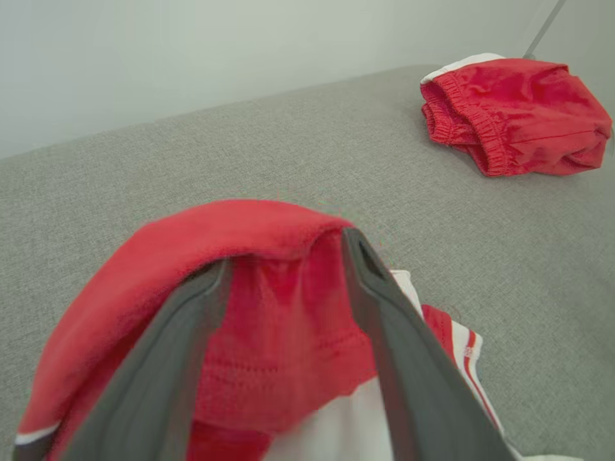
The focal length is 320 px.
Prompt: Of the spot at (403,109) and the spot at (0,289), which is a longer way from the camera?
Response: The spot at (403,109).

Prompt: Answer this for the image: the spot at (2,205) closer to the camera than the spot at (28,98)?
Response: Yes.

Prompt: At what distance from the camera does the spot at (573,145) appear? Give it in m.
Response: 0.266 metres.

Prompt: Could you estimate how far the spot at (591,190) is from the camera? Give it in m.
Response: 0.320 metres.

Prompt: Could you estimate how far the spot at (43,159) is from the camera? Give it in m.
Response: 0.207 metres.

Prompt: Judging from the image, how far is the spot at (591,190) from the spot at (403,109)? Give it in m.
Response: 0.200 metres.

